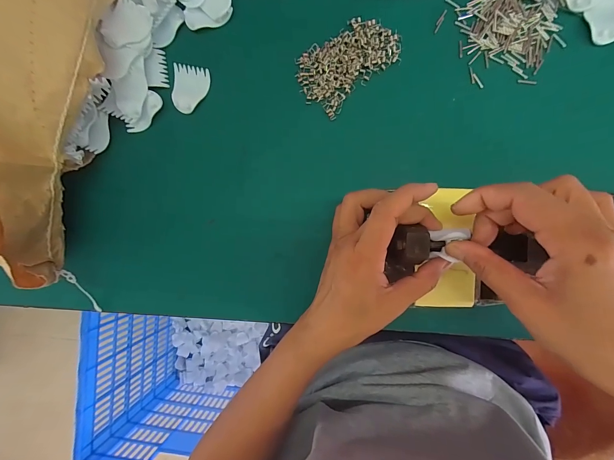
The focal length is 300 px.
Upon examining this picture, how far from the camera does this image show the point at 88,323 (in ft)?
2.23

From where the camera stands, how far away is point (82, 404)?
0.68m

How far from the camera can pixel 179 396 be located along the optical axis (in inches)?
38.69

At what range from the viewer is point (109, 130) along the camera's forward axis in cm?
31.5

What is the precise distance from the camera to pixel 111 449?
2.395 feet

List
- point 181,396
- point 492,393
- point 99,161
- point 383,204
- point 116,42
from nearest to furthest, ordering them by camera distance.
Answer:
point 383,204
point 116,42
point 99,161
point 492,393
point 181,396

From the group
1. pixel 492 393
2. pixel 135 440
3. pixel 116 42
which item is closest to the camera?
pixel 116 42

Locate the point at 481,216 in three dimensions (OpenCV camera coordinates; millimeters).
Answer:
(129, -10, 219)

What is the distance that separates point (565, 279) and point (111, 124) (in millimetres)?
406

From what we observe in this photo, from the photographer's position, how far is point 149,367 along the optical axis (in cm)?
91.0

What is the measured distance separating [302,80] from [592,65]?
0.26 metres

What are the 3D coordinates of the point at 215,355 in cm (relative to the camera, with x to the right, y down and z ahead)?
(-30.8, 42.2, 99.2)

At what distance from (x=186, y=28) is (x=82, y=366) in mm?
741

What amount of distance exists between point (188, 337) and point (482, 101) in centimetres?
105.4

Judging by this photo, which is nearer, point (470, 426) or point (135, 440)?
point (470, 426)

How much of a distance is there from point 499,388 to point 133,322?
2.853ft

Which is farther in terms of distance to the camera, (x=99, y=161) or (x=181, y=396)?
(x=181, y=396)

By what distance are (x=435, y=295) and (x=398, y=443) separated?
130 millimetres

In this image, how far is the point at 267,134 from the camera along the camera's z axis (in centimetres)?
39.4

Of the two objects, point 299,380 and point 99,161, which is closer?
point 299,380

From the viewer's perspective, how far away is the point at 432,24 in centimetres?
28.3

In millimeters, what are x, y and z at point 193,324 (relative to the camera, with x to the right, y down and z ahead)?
(-391, 326, 1023)

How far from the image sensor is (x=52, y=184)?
282mm
